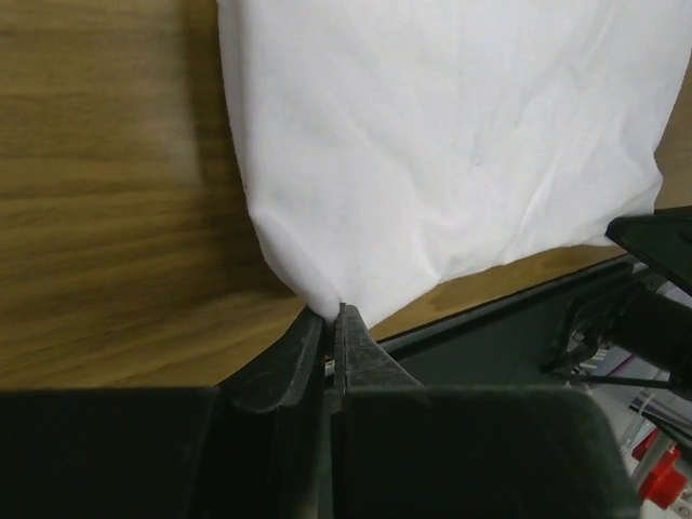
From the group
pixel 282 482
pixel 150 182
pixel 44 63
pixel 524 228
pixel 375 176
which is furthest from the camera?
pixel 524 228

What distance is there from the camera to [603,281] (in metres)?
0.368

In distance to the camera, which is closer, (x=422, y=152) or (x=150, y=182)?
(x=150, y=182)

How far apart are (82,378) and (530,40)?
20.7 cm

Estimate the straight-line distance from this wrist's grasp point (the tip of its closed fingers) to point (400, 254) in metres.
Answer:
0.039

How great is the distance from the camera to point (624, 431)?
2.477ft

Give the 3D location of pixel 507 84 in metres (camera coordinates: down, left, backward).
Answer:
(-0.073, -0.064, -0.171)

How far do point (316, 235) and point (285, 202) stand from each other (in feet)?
0.054

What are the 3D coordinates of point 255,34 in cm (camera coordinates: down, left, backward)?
(-6.1, 2.5, -11.1)

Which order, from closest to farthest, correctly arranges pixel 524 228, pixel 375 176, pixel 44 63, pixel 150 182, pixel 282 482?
pixel 282 482
pixel 44 63
pixel 150 182
pixel 375 176
pixel 524 228

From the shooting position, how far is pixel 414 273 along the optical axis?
176 millimetres

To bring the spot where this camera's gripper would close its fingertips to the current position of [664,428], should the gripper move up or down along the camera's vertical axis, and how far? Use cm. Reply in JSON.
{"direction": "down", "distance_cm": 24.0}

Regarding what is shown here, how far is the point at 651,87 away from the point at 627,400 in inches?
22.36

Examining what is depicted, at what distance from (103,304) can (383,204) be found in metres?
0.100

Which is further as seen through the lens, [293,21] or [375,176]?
[375,176]

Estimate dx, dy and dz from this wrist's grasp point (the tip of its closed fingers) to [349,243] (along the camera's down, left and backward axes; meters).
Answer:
(-0.024, -0.006, -0.003)

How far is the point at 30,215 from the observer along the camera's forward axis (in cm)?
11.0

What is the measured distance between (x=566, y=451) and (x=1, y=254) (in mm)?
135

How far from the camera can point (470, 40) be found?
0.492 ft

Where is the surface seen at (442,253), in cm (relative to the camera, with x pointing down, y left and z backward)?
(-0.5, -4.1, -18.4)

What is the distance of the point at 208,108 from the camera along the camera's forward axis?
0.407ft

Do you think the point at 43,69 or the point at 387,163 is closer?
the point at 43,69

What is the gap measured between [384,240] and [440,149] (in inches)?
1.65

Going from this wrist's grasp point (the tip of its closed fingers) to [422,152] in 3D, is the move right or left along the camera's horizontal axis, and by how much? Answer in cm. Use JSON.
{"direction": "right", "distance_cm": 3.4}

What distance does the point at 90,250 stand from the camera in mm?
123

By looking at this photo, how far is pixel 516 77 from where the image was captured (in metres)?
0.172

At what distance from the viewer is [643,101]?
0.246 metres
